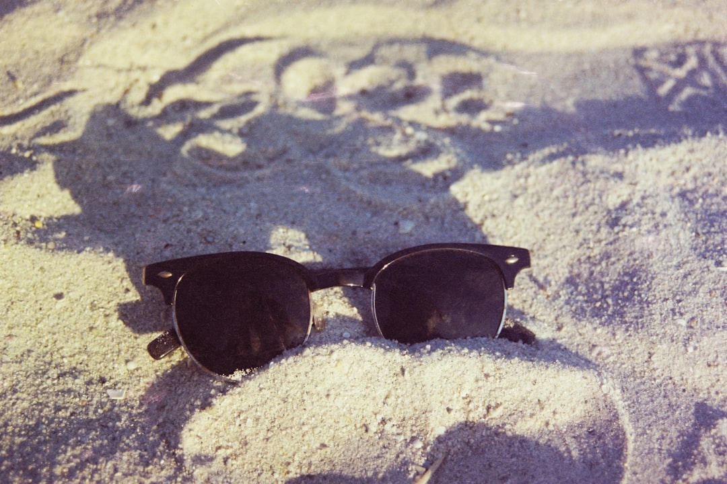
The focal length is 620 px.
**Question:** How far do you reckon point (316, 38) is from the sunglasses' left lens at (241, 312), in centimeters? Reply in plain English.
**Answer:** Just about 14.8 cm.

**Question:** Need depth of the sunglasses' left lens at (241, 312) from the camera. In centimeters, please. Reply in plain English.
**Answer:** I'd estimate 22.3 cm.

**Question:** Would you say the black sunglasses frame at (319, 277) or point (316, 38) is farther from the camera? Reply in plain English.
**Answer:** My answer is point (316, 38).

